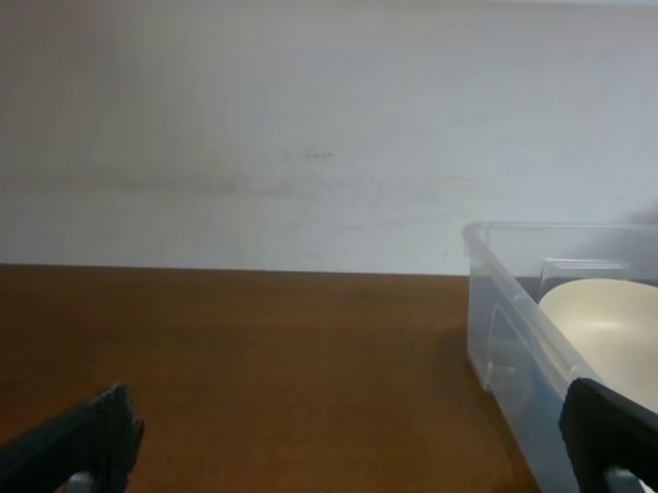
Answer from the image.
**Estimate the distance from the camera to point (x=19, y=274). A rough figure will do.**
roughly 64 cm

**is point (x=409, y=28) more distant from the lens than point (x=421, y=463)**
yes

**Are the camera and point (x=128, y=158) separated by more than 37 cm?**
yes

**How far is point (x=98, y=303) from me, looking through this camera? A rough figure will do.**
roughly 56 cm

**Any idea how far point (x=421, y=463) is from point (x=98, y=303)? A rough figure will do.**
roughly 43 cm

**Is point (x=358, y=196) less than 30 cm from the camera?**
no

**I want to know how far point (x=358, y=196) is from point (x=19, y=274). A rough figure will do.**
roughly 48 cm

